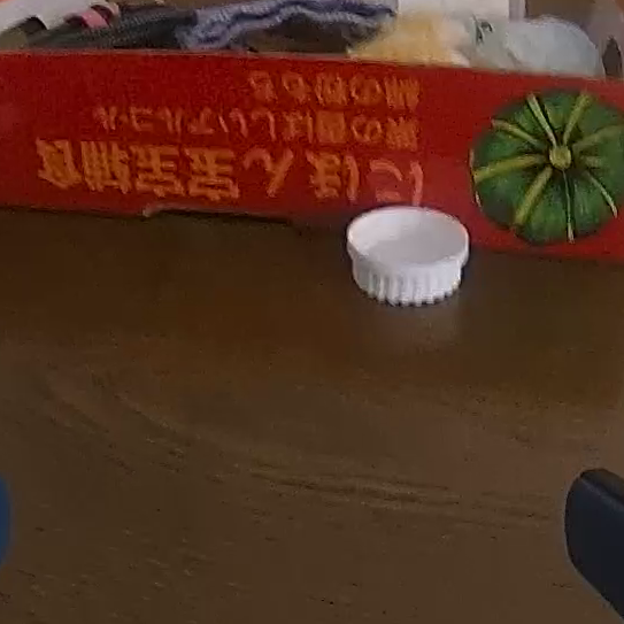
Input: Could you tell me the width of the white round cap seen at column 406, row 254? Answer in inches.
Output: Roughly 1.5 inches.
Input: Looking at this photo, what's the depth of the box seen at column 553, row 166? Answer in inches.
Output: That's 11.1 inches.
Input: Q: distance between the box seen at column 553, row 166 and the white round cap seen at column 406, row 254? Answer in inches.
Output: About 2.4 inches, straight-line.
